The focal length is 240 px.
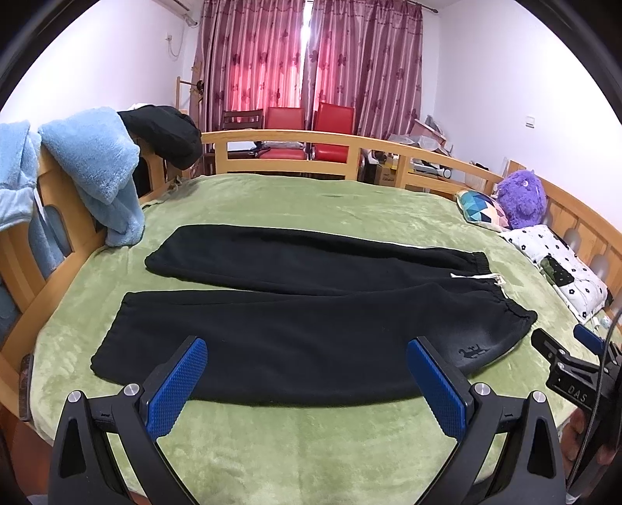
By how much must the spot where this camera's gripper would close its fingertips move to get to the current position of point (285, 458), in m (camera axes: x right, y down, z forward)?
(-0.026, 0.193, 0.092)

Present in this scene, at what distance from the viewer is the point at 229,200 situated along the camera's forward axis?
0.877 m

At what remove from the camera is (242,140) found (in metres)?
1.001

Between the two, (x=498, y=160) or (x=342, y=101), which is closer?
(x=498, y=160)

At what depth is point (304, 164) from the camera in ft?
3.588

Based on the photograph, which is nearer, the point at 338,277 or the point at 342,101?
the point at 338,277

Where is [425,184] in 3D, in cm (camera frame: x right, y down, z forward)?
(65.8, -47.5, 116.3)

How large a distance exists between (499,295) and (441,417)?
637 millimetres

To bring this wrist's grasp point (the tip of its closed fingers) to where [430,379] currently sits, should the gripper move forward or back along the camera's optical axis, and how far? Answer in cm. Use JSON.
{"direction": "back", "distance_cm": 4.7}

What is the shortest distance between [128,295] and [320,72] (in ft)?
8.102

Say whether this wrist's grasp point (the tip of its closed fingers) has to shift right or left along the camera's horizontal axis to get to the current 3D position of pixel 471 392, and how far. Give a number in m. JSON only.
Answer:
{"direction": "right", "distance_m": 0.060}

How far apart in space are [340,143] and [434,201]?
564 mm

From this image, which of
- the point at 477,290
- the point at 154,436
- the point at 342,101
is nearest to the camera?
the point at 154,436

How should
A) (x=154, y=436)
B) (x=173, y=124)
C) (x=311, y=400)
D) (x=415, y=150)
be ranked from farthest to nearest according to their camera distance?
(x=415, y=150), (x=173, y=124), (x=311, y=400), (x=154, y=436)

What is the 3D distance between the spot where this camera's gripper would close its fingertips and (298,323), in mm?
281

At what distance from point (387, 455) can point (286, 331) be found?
9.91 inches

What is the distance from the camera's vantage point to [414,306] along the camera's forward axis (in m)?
0.424

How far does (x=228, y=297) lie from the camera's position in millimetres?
440

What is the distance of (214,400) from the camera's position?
0.278 metres

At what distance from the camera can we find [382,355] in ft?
1.176

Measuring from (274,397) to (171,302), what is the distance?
0.902 feet

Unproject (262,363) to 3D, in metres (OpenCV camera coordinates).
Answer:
(-0.067, 0.139, 0.333)

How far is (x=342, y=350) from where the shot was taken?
0.365 m

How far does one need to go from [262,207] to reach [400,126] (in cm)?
221.2

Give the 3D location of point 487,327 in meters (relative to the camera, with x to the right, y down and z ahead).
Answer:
(0.395, 0.126, 0.407)

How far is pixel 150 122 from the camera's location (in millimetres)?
578
